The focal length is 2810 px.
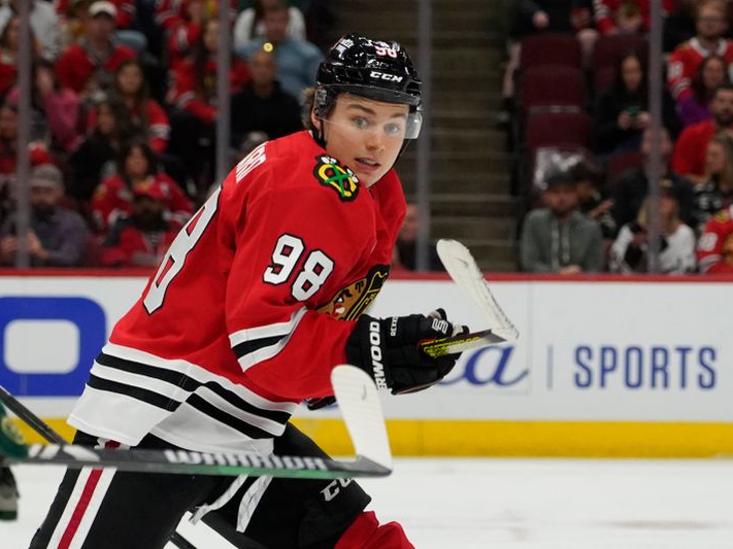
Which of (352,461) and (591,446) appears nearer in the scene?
(352,461)

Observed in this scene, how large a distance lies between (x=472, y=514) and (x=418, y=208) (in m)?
2.88

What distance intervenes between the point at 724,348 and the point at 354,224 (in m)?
6.97

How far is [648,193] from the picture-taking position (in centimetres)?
1094

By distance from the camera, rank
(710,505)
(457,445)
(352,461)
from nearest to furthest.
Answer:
(352,461) → (710,505) → (457,445)

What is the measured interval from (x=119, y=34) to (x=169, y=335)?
334 inches

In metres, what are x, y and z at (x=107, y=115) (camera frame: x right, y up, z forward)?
(-1.08, 0.66, 11.74)

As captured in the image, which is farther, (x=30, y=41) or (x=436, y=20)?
(x=436, y=20)

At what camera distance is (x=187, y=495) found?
4.19 m

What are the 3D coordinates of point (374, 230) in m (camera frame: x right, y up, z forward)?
(0.01, 0.06, 4.08)

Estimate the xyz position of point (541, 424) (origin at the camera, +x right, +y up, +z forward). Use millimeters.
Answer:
(671, -576, 10757)

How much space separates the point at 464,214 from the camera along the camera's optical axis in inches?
498

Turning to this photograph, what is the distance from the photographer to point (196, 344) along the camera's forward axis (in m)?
4.18

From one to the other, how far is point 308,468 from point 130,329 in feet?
2.03

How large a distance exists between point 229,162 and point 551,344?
1.44 m

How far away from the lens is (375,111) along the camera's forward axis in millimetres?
4262

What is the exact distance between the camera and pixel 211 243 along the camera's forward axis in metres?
4.18

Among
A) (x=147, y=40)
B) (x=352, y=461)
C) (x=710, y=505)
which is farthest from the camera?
(x=147, y=40)

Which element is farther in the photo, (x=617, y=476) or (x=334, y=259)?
(x=617, y=476)

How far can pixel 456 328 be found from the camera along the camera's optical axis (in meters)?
3.95

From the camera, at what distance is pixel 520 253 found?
1133 cm

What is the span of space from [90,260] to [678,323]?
2296 millimetres

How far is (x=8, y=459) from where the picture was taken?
3489 mm
